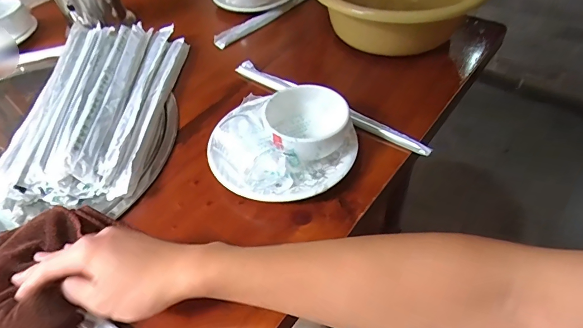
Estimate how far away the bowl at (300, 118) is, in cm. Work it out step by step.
Edge pixels: (262, 122), (350, 122)
Physical span ~ 9.9 cm
Span in the image = 350 - 262 = 88 px
Focal length ~ 390 px
Depth = focal length * physical span / span in the image = 390 * 9.9 / 88 = 43.9 cm
